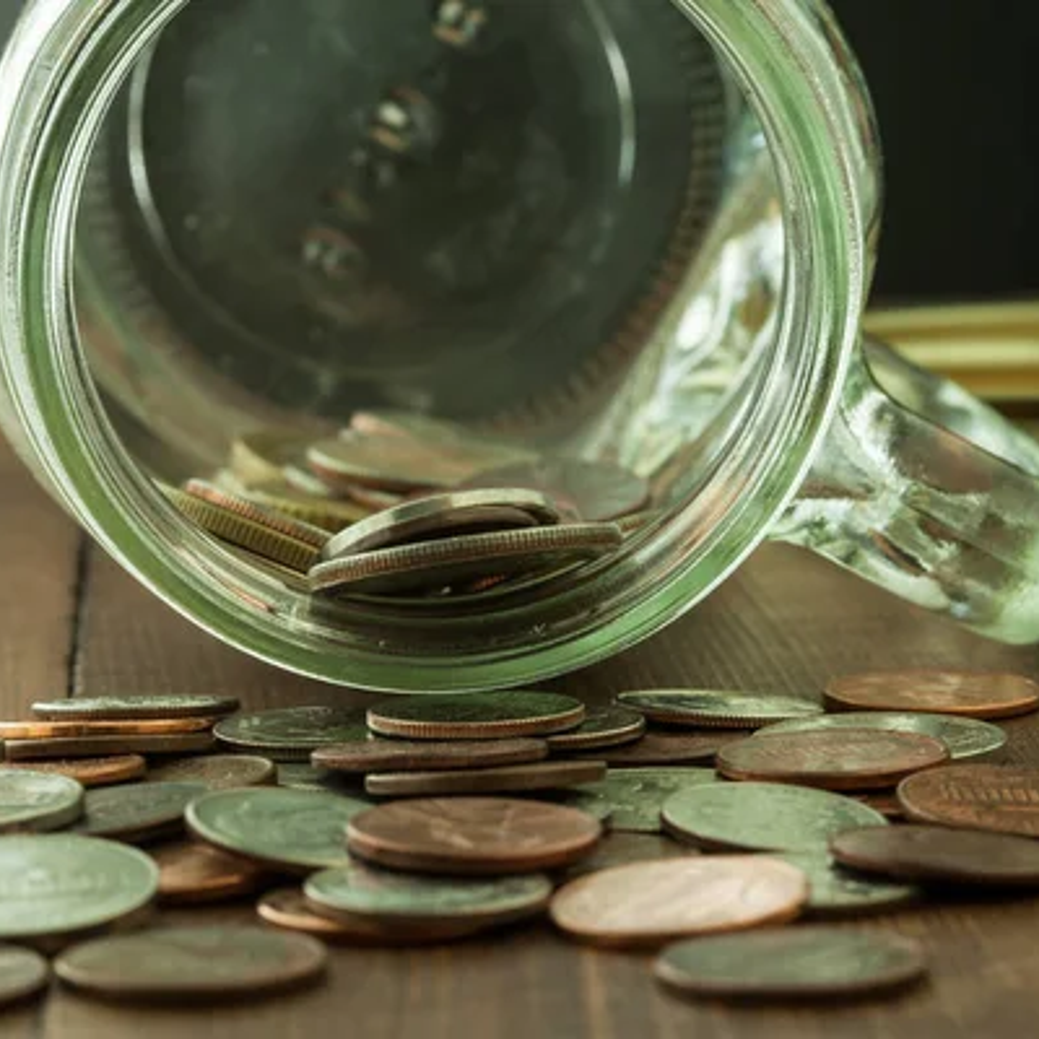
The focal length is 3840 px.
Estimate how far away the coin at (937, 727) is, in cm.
32.6
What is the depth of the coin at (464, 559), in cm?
31.6
